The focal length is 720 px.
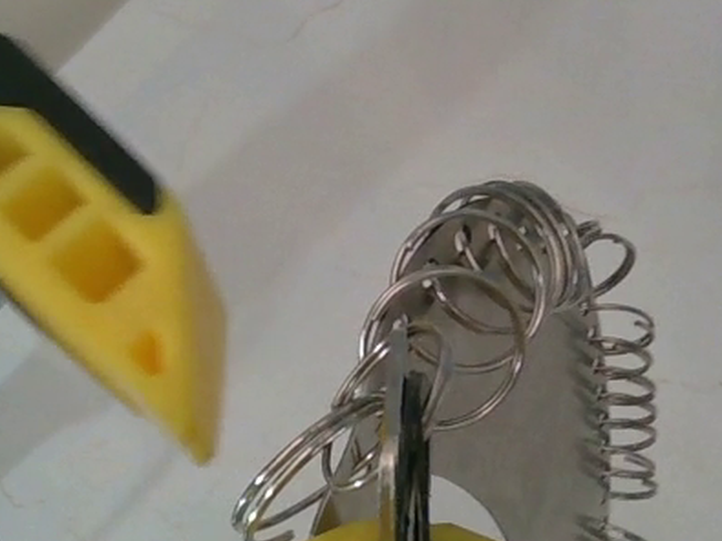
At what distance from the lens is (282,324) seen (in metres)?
0.474

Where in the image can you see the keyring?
[516,353]

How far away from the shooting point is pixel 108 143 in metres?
0.115

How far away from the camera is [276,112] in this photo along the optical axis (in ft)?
1.799

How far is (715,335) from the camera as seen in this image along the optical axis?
0.370m

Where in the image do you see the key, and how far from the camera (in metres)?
(408,483), 0.068 metres

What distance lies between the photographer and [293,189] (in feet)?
1.688

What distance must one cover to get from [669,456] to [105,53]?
1.839 feet

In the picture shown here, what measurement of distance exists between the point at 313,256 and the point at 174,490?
0.174 metres

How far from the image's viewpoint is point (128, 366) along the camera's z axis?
10.3 centimetres

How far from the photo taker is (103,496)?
0.473m

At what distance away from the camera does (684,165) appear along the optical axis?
413 millimetres

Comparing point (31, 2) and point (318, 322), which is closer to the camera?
point (318, 322)

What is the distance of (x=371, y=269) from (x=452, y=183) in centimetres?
7.6

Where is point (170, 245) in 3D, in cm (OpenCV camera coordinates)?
(-2.8, -0.4, 11.0)

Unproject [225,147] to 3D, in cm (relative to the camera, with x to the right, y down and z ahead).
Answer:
(-10.1, -9.3, 55.4)

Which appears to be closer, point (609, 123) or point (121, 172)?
point (121, 172)

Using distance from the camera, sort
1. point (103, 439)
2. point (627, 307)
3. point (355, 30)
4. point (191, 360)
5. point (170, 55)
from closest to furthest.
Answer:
point (191, 360)
point (627, 307)
point (103, 439)
point (355, 30)
point (170, 55)

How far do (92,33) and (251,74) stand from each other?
204 mm
